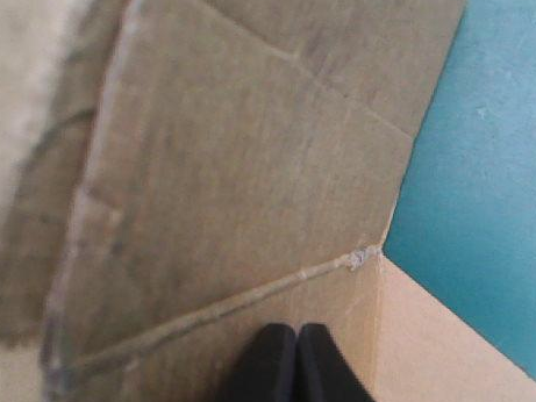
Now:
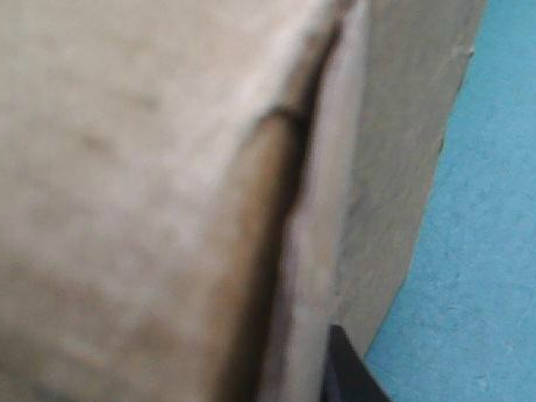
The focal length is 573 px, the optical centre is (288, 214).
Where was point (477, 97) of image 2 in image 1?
out of view
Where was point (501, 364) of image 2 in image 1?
[500, 90]
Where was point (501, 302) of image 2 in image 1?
[500, 29]
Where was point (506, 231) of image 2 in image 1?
out of view
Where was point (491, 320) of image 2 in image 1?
[489, 49]
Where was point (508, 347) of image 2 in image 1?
[507, 73]
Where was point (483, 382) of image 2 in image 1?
[482, 111]
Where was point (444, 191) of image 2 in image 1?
out of view
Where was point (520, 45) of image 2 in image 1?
out of view
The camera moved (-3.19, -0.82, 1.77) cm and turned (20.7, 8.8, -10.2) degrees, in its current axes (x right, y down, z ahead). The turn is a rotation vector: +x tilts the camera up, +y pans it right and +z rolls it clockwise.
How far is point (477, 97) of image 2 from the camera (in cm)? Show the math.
In image 1: out of view, so can't triangulate
Depth by eye ≈ 24.8 cm
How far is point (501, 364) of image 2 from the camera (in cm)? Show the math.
In image 1: (500, 90)
Lens distortion: small
With the camera's turn undone = (500, 90) rotated by (-20.7, -8.8, 10.2) degrees = (403, 330)
Disparity in x = 403 − 501 = -98 px
Pixels from centre = 403 − 288 = 115 px
Depth = (focal length × move right − pixels from centre × move ahead) / disparity = (573 × (-3.19) − 115 × 1.77) / (-98) = (-1827.87 − 203.55) / (-98) = -2031.42 / (-98) = 20.7 cm
